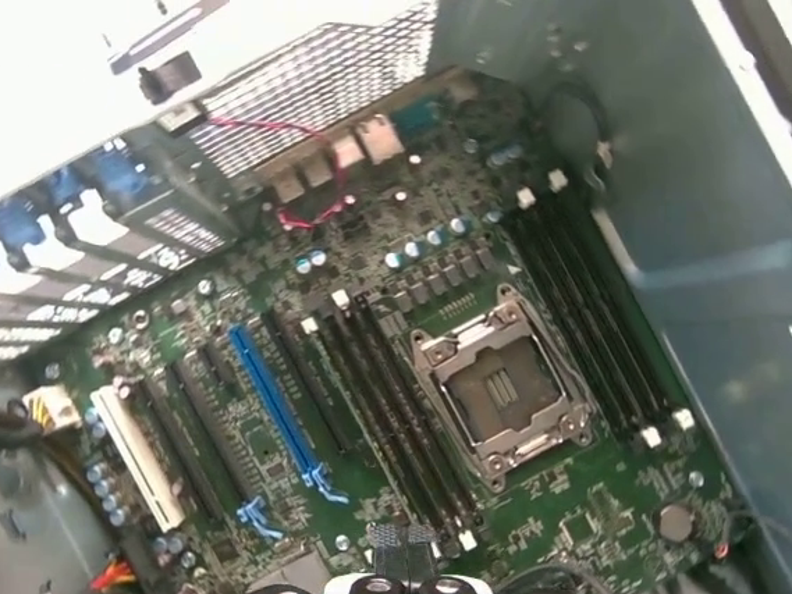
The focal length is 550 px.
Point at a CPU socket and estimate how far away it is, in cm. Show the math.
Position in the image: (503, 383)
Endpoints: (469, 321), (540, 452)
Apparent span = sqrt((540 - 469)^2 + (452 - 321)^2) = 149 px
Actual span ≈ 8.5 cm
Depth = focal length * actual span / apparent span = 550 * 8.5 / 149 = 31.4 cm
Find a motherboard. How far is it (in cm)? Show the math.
Position in the image: (434, 358)
Endpoints: (141, 543), (627, 288)
Apparent span = sqrt((627 - 141)^2 + (543 - 288)^2) = 549 px
Actual span ≈ 31.5 cm
Depth = focal length * actual span / apparent span = 550 * 31.5 / 549 = 31.6 cm
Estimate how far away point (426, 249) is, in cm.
31.5
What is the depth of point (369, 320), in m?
0.31
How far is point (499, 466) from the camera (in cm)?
31.0
